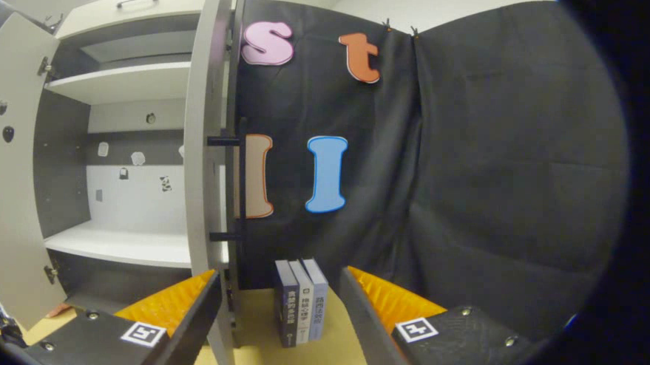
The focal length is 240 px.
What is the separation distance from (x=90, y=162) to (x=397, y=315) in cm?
78.5

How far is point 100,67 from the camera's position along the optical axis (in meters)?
0.374

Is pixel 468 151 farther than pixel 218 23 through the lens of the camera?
Yes

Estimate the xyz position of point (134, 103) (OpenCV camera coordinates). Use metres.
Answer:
(-0.512, -0.253, 0.450)

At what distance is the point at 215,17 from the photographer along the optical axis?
150mm

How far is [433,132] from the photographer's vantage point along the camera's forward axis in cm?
84.7

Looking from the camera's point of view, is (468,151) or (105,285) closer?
(105,285)

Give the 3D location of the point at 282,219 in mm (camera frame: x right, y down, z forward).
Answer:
(-148, 148, 806)

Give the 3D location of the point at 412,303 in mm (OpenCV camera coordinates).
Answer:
(49, 70, 102)

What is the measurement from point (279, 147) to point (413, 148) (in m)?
0.546

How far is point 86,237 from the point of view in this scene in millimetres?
336

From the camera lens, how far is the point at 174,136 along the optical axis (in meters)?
0.513

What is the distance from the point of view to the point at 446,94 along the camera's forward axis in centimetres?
77.3

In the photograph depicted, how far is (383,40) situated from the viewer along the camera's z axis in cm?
84.0

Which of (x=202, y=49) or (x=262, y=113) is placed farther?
(x=262, y=113)

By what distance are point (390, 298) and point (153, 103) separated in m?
0.690

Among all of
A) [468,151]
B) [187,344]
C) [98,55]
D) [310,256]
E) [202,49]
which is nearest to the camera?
[187,344]

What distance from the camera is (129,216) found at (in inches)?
19.19

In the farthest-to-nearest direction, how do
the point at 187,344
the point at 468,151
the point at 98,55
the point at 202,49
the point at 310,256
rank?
the point at 310,256 > the point at 468,151 > the point at 98,55 > the point at 202,49 > the point at 187,344

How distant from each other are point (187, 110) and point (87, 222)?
66.8 cm

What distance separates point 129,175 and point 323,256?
764mm

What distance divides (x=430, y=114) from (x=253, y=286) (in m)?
1.044

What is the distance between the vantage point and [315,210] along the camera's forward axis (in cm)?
84.5
